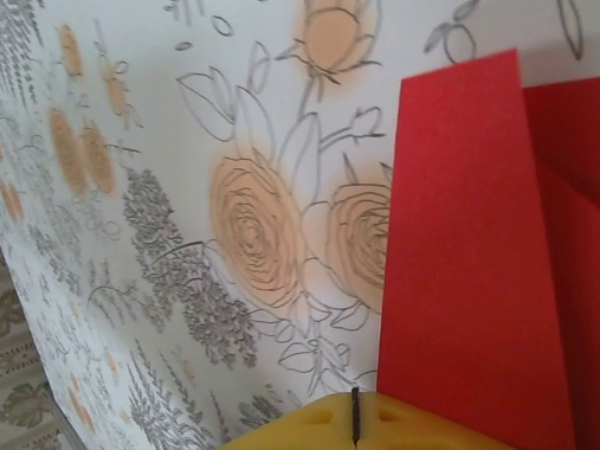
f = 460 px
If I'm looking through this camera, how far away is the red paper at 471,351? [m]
0.072 meters
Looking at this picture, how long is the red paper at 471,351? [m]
0.056 meters
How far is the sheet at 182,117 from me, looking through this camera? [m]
0.123 meters
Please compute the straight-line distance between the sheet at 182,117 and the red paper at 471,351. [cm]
9.6 centimeters
